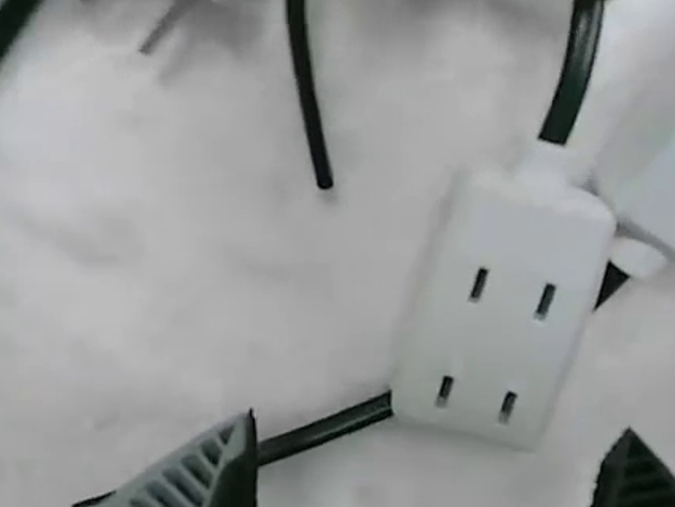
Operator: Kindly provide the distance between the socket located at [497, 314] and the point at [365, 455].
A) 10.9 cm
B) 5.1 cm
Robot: B)
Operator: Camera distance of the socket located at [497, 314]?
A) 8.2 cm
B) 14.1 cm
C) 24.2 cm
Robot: B)
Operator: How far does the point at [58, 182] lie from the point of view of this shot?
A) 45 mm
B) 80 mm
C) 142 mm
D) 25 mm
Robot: C)
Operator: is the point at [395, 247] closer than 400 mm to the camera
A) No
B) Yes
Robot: B)
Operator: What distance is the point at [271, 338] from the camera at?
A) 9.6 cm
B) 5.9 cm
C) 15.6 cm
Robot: C)
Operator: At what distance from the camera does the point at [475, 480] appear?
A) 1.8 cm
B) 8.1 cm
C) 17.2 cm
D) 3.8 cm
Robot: C)
